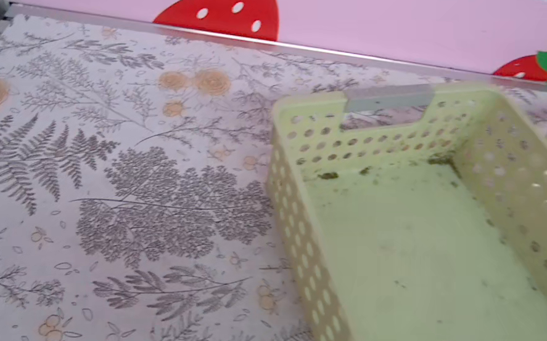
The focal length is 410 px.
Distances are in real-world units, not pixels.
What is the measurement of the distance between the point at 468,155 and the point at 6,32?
0.484 metres

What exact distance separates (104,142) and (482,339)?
1.082 feet

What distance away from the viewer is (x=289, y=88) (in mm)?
441

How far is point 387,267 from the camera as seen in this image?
13.25 inches

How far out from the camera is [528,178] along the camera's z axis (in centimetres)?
34.6

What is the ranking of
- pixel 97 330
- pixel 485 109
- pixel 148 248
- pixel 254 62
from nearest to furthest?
1. pixel 97 330
2. pixel 148 248
3. pixel 485 109
4. pixel 254 62

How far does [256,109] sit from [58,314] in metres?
0.239

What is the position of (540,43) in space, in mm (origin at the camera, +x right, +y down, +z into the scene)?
(327, -150, 527)

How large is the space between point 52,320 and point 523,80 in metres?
0.591

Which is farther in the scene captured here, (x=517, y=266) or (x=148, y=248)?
(x=517, y=266)

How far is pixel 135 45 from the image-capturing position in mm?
438

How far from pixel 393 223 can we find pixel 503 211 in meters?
0.094

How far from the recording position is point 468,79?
0.532m

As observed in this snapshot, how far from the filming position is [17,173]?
324mm

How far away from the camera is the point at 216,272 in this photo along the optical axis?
309 mm

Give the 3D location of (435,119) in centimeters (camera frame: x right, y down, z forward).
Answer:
(13.9, -4.3, 36.9)

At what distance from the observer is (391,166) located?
0.397 m

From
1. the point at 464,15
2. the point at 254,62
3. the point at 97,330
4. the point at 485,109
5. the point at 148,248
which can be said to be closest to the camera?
the point at 97,330

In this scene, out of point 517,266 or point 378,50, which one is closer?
point 517,266

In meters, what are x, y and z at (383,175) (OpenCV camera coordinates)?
(0.098, 0.003, 0.390)

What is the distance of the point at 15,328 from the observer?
263mm

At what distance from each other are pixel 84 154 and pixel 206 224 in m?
0.123

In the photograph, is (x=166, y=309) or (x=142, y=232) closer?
(x=166, y=309)
